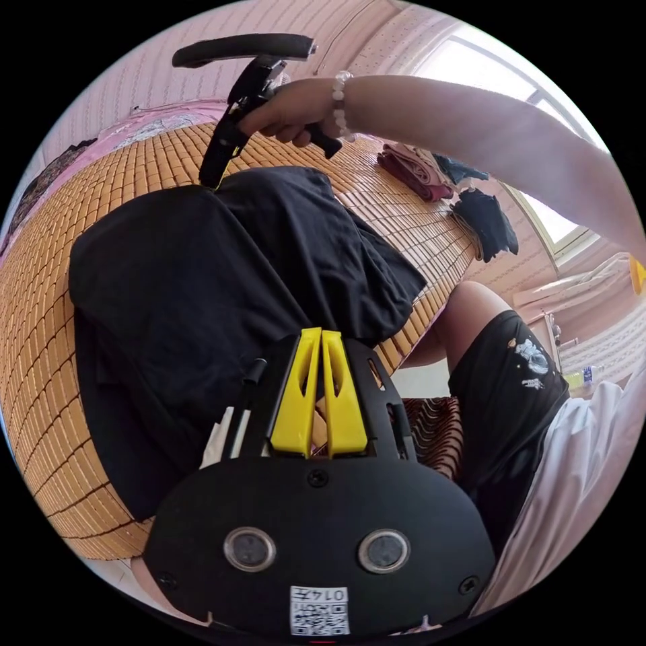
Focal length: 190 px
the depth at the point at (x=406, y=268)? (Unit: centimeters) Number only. 27.3
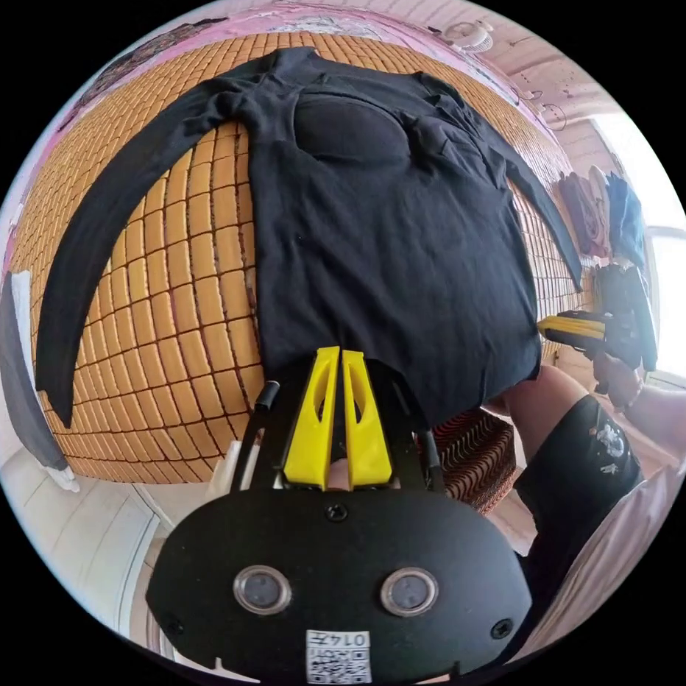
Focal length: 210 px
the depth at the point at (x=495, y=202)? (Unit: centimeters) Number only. 20.3
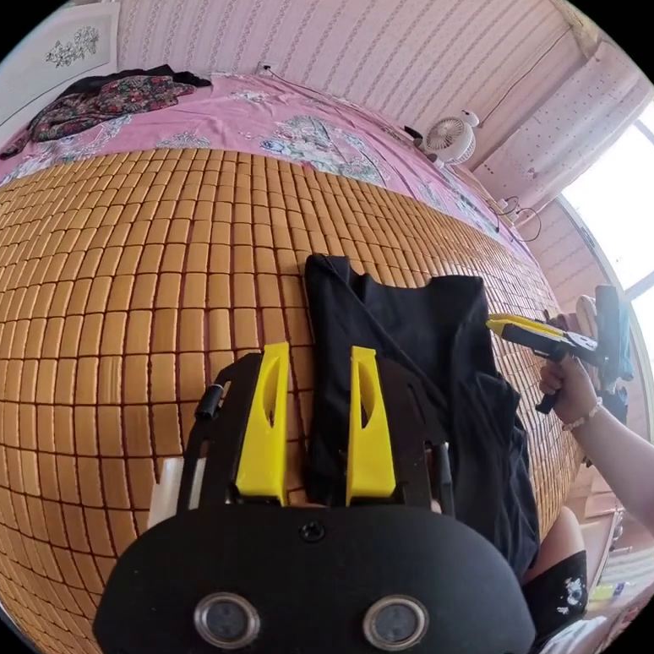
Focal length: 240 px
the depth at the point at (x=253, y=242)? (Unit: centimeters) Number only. 26.1
